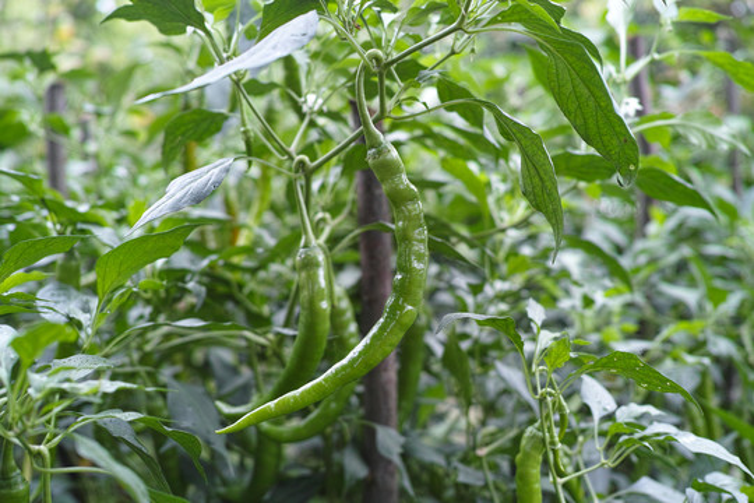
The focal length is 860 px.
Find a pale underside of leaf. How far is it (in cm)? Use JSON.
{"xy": [256, 53], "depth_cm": 33.7}
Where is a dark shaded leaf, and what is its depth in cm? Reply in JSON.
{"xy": [634, 373], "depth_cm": 41.4}
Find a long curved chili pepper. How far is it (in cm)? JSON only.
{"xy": [402, 280], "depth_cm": 39.9}
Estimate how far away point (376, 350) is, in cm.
39.7
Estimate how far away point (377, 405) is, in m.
0.545
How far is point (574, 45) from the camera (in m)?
0.380
